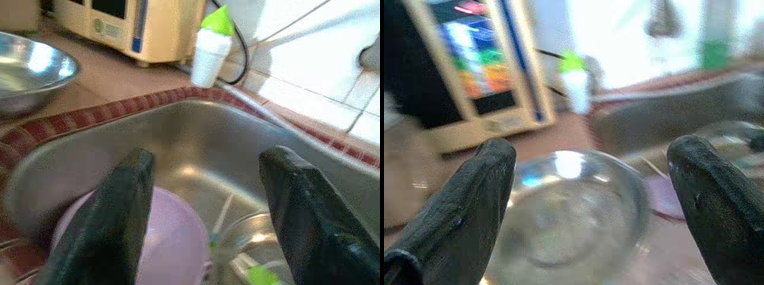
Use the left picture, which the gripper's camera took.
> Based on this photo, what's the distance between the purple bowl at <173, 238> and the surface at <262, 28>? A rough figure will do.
0.35 metres
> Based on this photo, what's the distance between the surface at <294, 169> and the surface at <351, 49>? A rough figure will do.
0.37 metres
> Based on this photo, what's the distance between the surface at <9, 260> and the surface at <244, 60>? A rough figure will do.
0.40 metres
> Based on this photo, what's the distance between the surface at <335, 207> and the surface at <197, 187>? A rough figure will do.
0.33 metres
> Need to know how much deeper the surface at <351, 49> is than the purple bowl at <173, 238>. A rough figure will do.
0.08 metres
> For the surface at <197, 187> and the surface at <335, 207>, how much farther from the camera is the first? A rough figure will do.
0.32 metres
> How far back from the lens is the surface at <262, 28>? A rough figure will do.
0.40 metres
